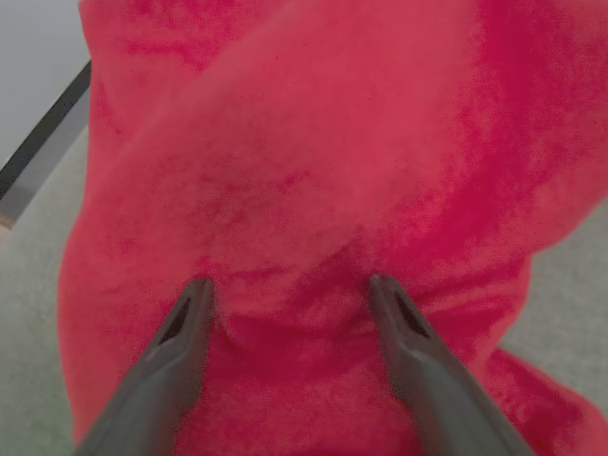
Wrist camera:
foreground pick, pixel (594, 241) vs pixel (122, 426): pixel (122, 426)
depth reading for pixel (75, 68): 53 cm
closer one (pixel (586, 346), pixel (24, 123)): pixel (586, 346)
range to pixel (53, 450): 14 cm
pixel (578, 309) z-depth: 15 cm
